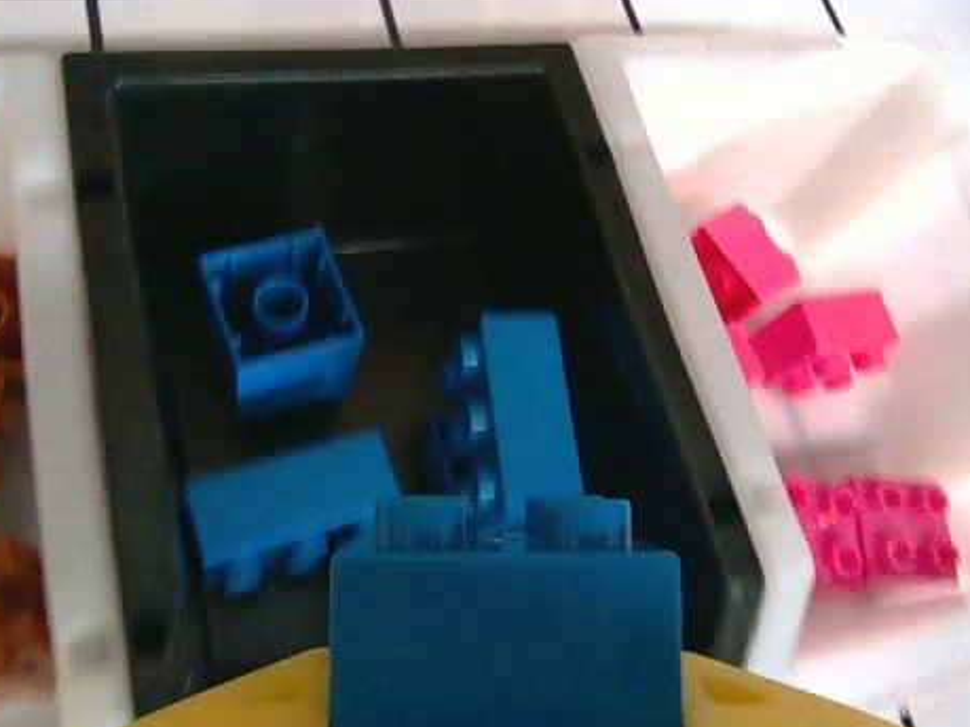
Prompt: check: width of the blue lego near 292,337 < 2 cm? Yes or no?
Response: no

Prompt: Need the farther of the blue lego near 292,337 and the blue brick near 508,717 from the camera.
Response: the blue lego

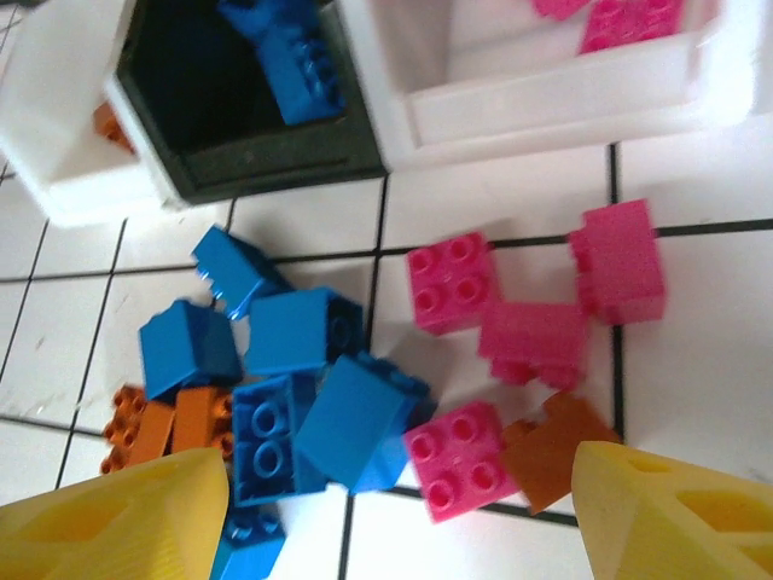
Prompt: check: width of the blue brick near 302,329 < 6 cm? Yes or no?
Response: yes

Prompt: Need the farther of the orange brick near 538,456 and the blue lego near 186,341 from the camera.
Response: the blue lego

